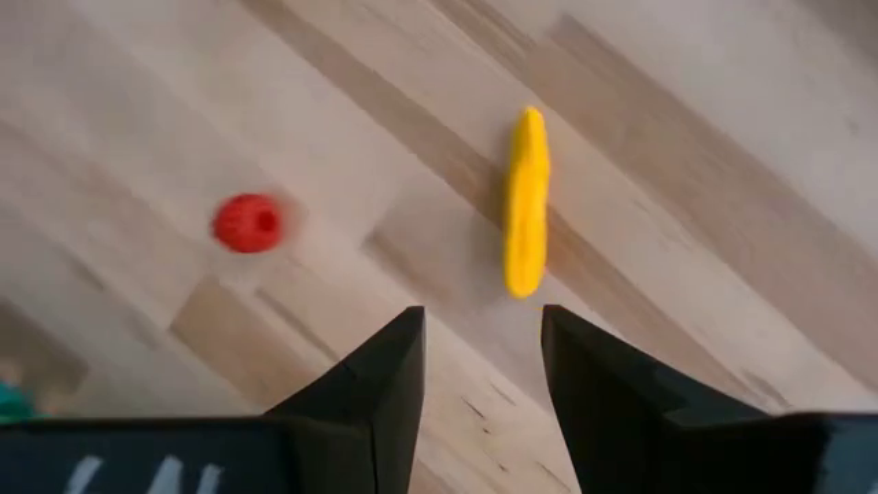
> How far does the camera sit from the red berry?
0.162 metres
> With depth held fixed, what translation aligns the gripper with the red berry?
left 0.083 metres; up 0.008 metres
